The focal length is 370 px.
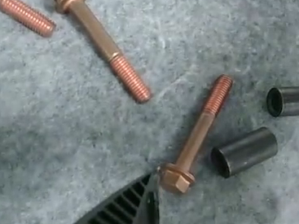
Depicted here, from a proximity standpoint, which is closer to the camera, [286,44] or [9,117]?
[9,117]

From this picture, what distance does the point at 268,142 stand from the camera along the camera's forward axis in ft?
0.642

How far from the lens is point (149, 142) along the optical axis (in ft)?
0.648

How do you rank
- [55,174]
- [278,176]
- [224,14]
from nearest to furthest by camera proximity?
[55,174] → [278,176] → [224,14]

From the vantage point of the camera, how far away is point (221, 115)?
0.211 metres

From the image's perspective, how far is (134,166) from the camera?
0.192 meters

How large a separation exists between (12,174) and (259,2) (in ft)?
0.592

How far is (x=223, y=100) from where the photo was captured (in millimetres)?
208

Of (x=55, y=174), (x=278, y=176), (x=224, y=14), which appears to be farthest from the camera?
(x=224, y=14)

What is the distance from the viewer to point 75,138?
191 mm

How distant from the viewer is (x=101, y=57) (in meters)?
0.207

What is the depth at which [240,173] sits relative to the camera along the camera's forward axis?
0.202 metres

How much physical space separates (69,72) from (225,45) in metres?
0.094

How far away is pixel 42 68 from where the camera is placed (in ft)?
0.651

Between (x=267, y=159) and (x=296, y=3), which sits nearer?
(x=267, y=159)

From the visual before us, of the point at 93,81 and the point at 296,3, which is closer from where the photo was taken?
the point at 93,81

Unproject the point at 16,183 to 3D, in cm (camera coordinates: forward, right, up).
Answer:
(17.9, -6.2, -3.4)

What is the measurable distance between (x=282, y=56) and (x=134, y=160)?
11.8 centimetres

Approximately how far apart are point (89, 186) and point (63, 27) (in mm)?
88

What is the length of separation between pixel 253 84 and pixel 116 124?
0.087 meters

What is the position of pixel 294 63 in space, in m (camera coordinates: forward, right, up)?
(0.232, 0.093, 0.032)

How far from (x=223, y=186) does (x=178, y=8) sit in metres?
0.110

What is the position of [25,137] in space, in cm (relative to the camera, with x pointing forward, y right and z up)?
(18.6, -6.0, -1.3)
